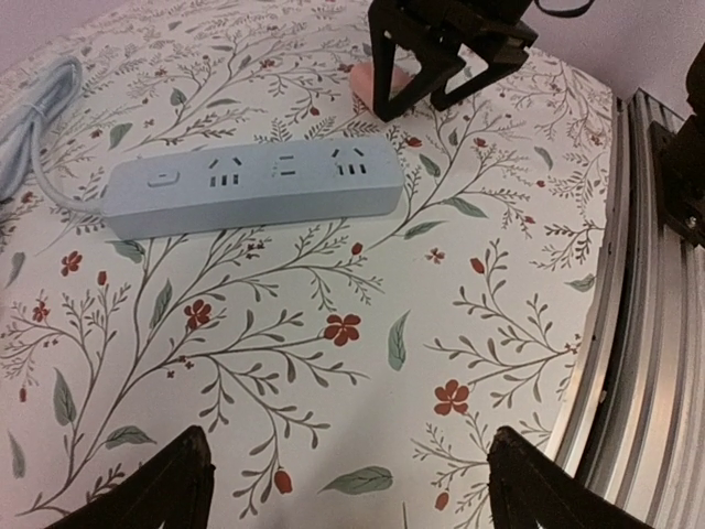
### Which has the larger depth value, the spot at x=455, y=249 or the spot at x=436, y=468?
Farther: the spot at x=455, y=249

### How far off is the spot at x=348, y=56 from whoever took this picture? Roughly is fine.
Roughly 13 in.

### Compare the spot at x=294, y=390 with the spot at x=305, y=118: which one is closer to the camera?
I'd say the spot at x=294, y=390.

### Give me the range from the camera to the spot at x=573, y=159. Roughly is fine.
I'd estimate 11 in.

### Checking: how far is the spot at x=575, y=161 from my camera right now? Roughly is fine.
11 in or so.

